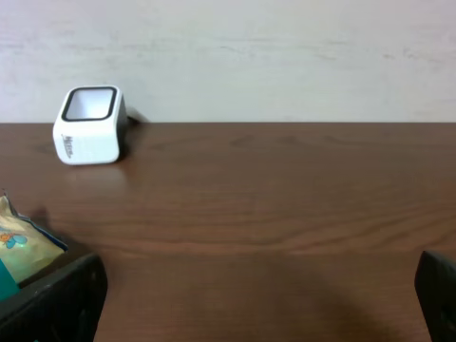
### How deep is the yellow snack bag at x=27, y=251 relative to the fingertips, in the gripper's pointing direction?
about 12.5 centimeters

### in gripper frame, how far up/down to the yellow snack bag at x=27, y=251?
down 9.2 centimeters

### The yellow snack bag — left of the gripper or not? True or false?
true

